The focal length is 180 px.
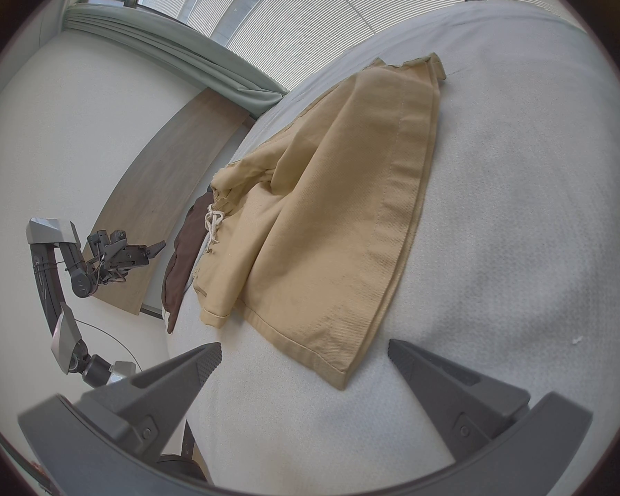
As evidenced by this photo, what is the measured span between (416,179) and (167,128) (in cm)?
132.0

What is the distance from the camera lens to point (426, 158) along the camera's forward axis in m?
0.091

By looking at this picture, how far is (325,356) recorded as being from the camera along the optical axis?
85 millimetres

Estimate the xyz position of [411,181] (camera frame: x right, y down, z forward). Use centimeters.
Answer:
(5.9, -3.9, 9.3)

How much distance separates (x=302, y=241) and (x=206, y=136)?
49.58 inches

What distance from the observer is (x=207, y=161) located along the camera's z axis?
939 millimetres

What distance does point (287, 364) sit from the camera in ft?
0.327

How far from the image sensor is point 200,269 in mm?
314

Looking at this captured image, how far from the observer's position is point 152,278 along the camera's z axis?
0.720 meters

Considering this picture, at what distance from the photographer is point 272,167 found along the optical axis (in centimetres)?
20.6

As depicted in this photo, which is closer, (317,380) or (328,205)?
(317,380)

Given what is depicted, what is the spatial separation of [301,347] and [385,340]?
0.165 ft

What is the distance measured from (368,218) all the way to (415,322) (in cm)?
6.4

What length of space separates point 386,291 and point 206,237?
0.437 meters

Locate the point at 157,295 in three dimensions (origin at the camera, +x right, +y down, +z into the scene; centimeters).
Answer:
(-79.1, 24.2, 72.8)

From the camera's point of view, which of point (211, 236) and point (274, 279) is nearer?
point (274, 279)

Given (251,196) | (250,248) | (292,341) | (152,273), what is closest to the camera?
(292,341)

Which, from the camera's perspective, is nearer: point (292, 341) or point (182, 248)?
point (292, 341)

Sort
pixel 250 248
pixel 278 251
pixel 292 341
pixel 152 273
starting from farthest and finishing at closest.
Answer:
pixel 152 273 → pixel 250 248 → pixel 278 251 → pixel 292 341

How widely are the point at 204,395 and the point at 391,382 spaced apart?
212 mm

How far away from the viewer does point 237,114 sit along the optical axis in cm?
107.8

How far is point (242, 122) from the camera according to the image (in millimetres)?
1105

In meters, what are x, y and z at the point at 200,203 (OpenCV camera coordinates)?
(-0.349, -0.146, 0.511)
